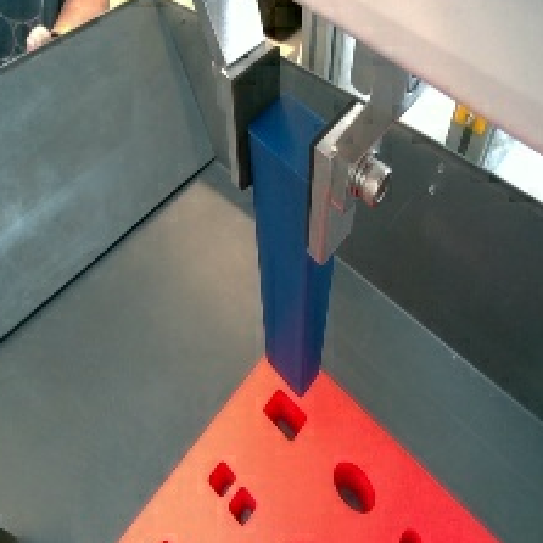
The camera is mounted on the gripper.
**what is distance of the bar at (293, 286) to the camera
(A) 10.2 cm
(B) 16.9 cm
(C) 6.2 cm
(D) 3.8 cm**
B

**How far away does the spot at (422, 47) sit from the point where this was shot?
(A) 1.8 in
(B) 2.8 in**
B

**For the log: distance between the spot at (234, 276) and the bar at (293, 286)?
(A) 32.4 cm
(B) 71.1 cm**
A

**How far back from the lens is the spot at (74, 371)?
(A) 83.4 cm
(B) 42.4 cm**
B

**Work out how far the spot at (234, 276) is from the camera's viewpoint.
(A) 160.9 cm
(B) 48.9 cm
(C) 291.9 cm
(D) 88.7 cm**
B

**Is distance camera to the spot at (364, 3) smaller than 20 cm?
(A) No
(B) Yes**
B

